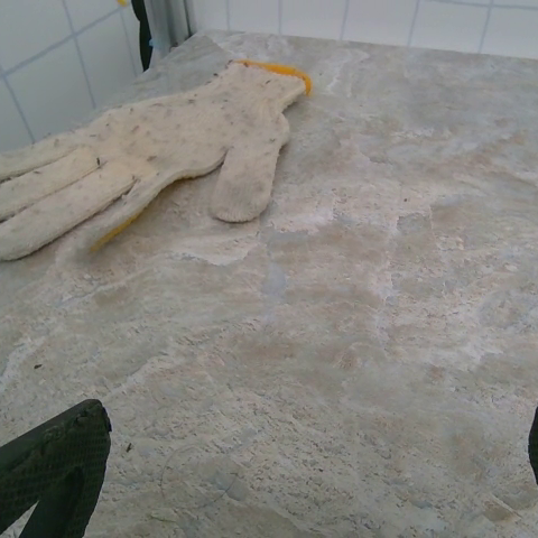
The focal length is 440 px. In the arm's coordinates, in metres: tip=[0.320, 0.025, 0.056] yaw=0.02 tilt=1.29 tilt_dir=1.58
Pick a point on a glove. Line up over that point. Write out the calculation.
Glove: at (149, 145)
Where the gripper would land: (312, 508)
Error right in the image ≈ -0.101 m
Error up in the image ≈ 0.201 m
Image right, in the arm's axes = (cos(yaw), sin(yaw)) = (cos(0.02), sin(0.02)) = (1.000, 0.020)
Image up, in the arm's axes = (-sin(yaw), cos(yaw)) = (-0.020, 1.000)
Move = error right × image right + error up × image up = -0.101 × (1.000, 0.020) + 0.201 × (-0.020, 1.000) = (-0.105, 0.199) m
Target = tip + move = (0.320, 0.025) + (-0.105, 0.199) = (0.215, 0.224) m
Distance to move = √((-0.105)² + 0.199²) = 0.225 m
Lined up already (within 0.02 m)? 0.225 ≥ 0.02, so no
